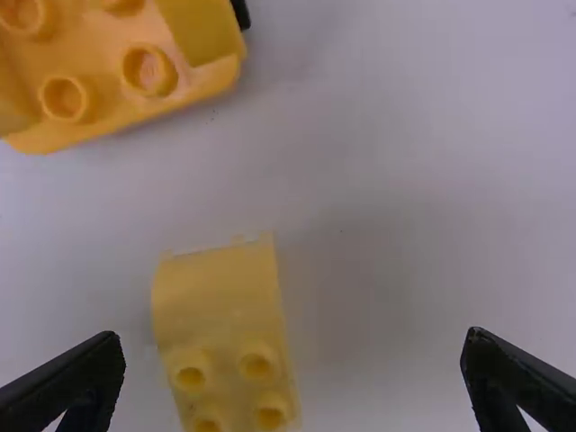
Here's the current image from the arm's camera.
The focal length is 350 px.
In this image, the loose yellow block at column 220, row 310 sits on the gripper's left.
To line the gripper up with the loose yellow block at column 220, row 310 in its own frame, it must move 17 mm up.
